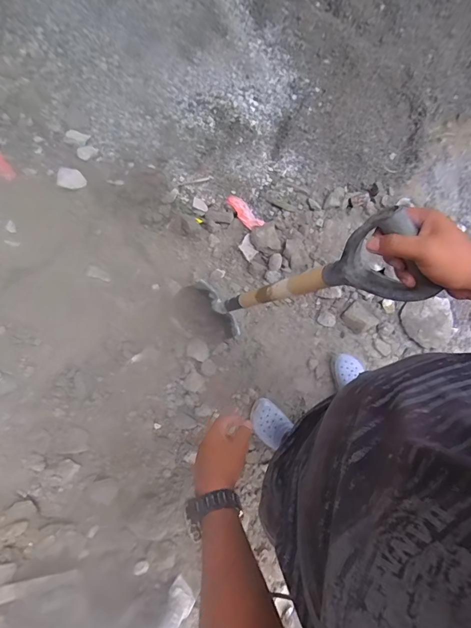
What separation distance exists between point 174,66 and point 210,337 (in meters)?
0.99

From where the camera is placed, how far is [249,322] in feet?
4.60

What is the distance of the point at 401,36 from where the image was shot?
1664mm

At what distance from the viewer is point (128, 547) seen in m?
1.04

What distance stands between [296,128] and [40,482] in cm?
154.3

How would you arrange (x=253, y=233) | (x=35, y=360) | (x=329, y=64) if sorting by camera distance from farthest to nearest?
(x=329, y=64), (x=253, y=233), (x=35, y=360)

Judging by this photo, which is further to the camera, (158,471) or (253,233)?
(253,233)

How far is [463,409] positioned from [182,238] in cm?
122.8

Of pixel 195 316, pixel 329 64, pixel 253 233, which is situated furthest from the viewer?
pixel 329 64

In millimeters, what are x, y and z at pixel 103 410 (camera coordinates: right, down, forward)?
(-409, 297, 1163)

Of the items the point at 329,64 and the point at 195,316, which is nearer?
the point at 195,316

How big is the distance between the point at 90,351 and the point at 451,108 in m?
1.86

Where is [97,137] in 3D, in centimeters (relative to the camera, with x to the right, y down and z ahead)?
(-45.9, -58.7, 125.0)

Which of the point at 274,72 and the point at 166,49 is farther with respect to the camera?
the point at 274,72

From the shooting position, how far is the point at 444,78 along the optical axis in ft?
5.71

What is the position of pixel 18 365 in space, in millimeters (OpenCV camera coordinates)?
(-596, 142, 1034)

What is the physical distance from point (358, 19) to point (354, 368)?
1.49 m

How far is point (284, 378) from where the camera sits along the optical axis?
4.540 ft

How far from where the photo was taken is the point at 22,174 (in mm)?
1139

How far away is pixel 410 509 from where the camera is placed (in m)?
0.21

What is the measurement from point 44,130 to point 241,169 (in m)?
0.68

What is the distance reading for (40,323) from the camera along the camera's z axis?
1074 mm

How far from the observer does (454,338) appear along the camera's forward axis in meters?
1.47
